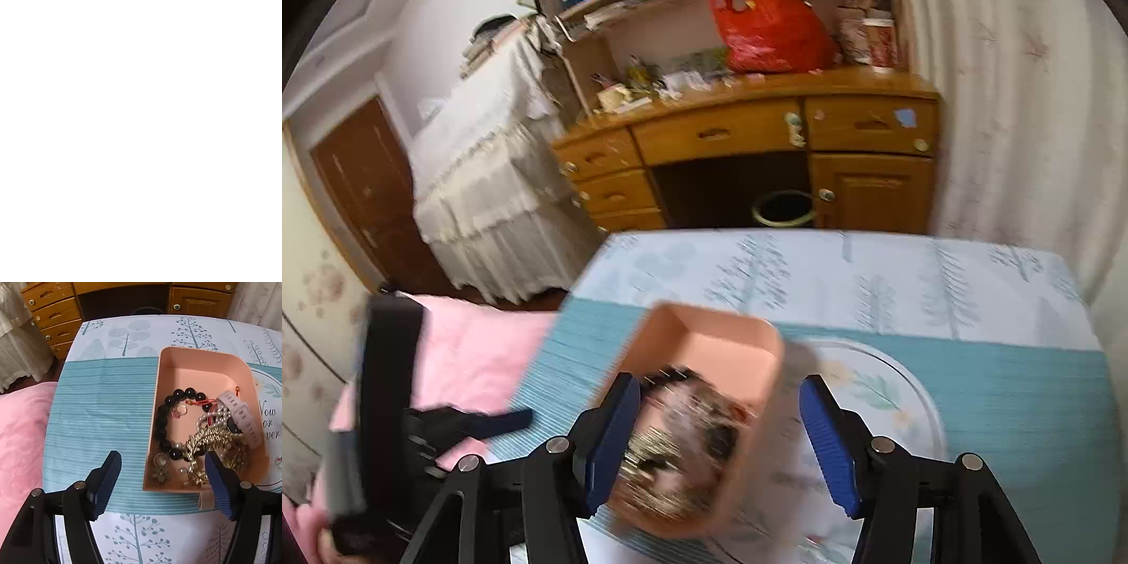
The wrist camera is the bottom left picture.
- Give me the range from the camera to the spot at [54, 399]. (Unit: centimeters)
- 24.4 cm
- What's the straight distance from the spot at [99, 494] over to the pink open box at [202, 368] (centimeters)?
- 22.5 cm
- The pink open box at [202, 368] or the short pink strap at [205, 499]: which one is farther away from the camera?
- The pink open box
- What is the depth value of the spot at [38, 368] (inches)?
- 41.0 in
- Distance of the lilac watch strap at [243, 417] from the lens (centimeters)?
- 13.3 cm
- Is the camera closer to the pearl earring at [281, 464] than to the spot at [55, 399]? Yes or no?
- Yes
